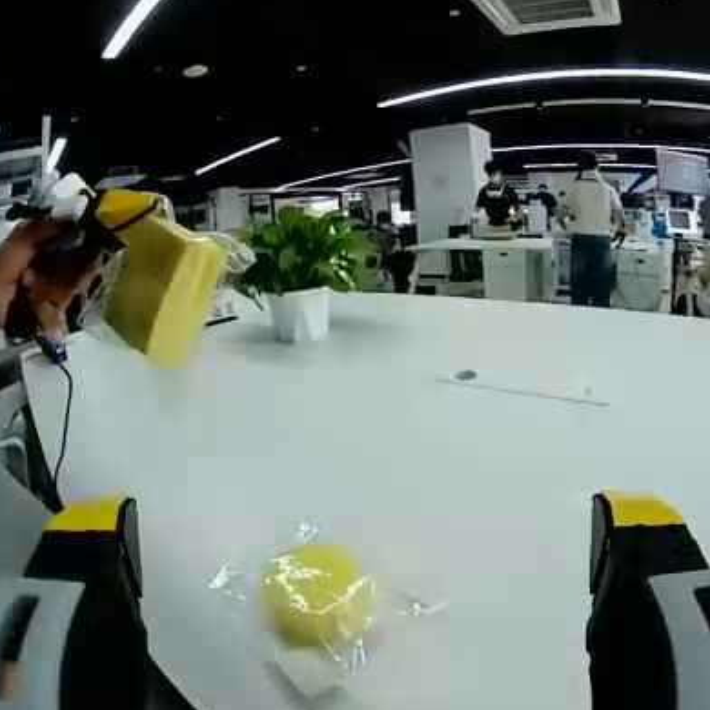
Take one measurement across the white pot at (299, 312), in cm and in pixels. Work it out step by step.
Physical span ~ 13.0 cm
Opposite edges: (273, 320), (325, 313)
Apparent span = sqrt((325 - 273)**2 + (320 - 313)**2) = 52 px
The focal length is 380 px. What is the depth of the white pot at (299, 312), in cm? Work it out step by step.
Distance = focal length * physical span / apparent span = 380 * 13.0 / 52 = 95.0 cm
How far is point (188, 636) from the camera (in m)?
0.204
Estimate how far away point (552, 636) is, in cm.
18.3
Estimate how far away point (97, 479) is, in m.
0.404
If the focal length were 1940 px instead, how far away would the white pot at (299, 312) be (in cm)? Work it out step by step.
Distance = focal length * physical span / apparent span = 1940 * 13.0 / 52 = 485.0 cm
